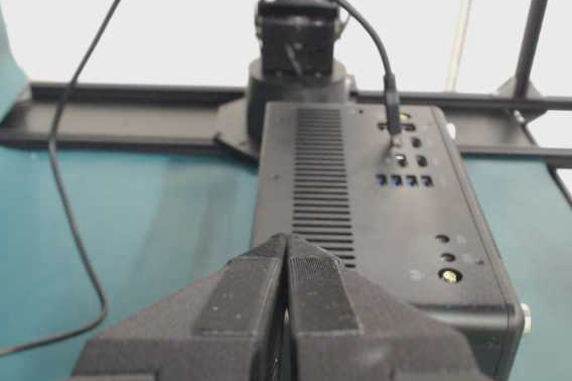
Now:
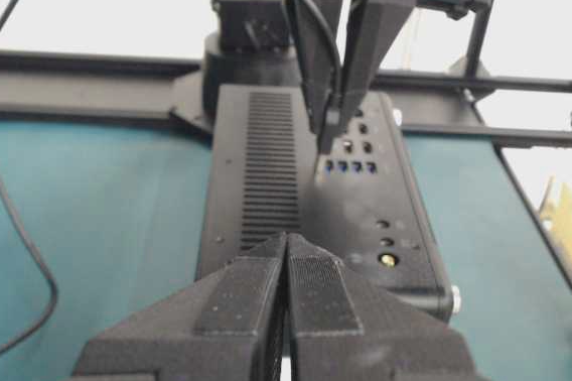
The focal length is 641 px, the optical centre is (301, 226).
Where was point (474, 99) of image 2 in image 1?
[525, 120]
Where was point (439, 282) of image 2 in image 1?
[507, 299]
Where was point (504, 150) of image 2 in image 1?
[559, 172]
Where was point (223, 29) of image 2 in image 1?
[265, 54]
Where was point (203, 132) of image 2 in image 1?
[249, 157]
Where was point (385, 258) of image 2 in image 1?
[446, 274]
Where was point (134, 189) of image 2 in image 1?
[179, 215]
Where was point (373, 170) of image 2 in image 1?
[429, 184]
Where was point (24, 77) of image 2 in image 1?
[72, 108]
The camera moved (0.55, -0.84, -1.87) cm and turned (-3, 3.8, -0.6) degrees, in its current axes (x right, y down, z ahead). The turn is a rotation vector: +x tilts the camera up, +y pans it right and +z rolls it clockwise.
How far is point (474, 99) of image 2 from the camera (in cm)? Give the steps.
In image 1: (525, 120)
Lens distortion: small
Without the rotation = (525, 120) rotated by (3, -3.8, 0.6) degrees = (482, 90)
Shift in y = 90 - 99 = -9 px, too small to triangulate
Estimated depth ≈ 90.7 cm
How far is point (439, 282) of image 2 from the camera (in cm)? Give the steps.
In image 1: (507, 299)
Lens distortion: small
Without the rotation = (507, 299) rotated by (3, -3.8, 0.6) degrees = (460, 266)
Shift in x = 460 - 439 = 21 px
Pixels from centre = 460 - 301 = 159 px
Depth = (focal length * move right - pixels from centre * move ahead) / shift = (641 * 0.55 - 159 * (-1.87)) / 21 = (352.55 - (-297.33)) / 21 = 649.88 / 21 = 30.9 cm
